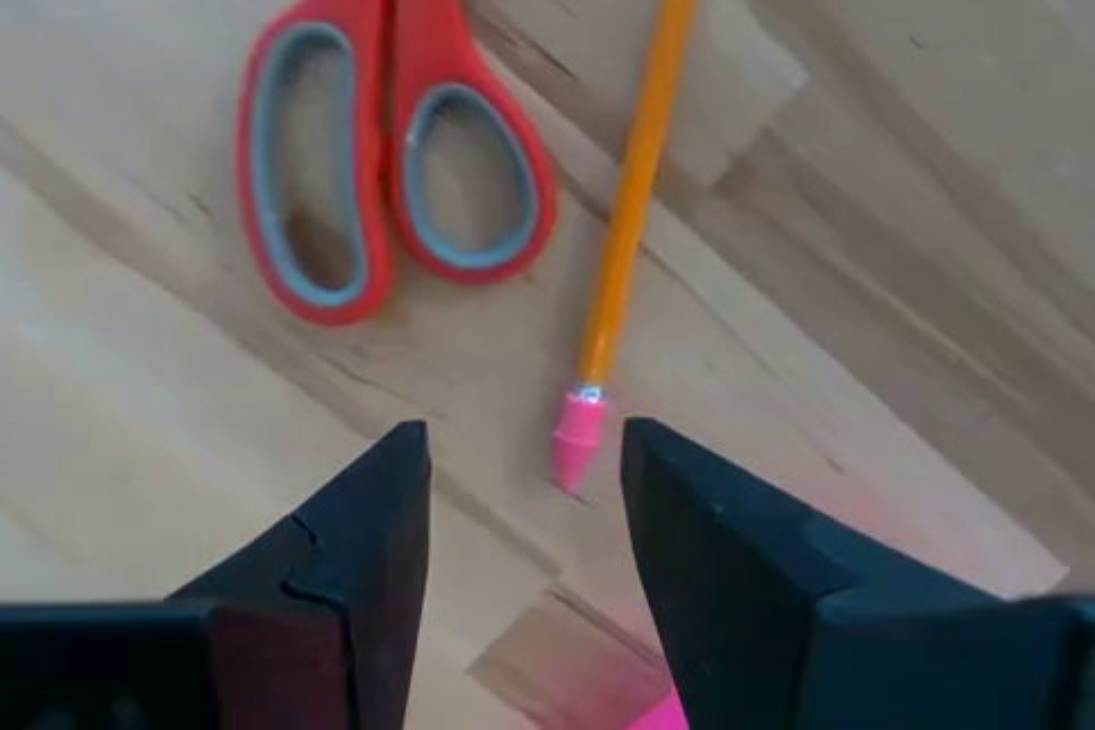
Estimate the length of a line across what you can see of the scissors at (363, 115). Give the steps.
Real span ≈ 6.1 cm
Opposite edges: (239, 157), (491, 73)
Apparent span = sqrt((491 - 239)^2 + (157 - 73)^2) = 266 px
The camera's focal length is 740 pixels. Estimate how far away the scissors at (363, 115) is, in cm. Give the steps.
Depth = focal length * real span / apparent span = 740 * 6.1 / 266 = 17.0 cm
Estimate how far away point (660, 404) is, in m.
0.18
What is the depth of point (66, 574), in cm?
20.4
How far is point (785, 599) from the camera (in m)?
0.06
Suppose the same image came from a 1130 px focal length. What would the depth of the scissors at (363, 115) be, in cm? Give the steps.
Depth = focal length * real span / apparent span = 1130 * 6.1 / 266 = 25.9 cm
